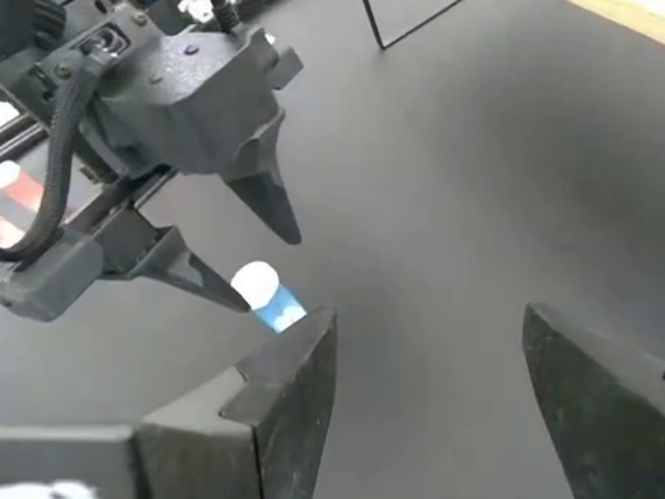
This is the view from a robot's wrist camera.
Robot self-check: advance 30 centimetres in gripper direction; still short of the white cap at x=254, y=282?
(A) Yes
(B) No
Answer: B
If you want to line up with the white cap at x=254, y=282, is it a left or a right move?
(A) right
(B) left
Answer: B
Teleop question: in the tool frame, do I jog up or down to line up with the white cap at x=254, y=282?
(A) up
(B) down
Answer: B
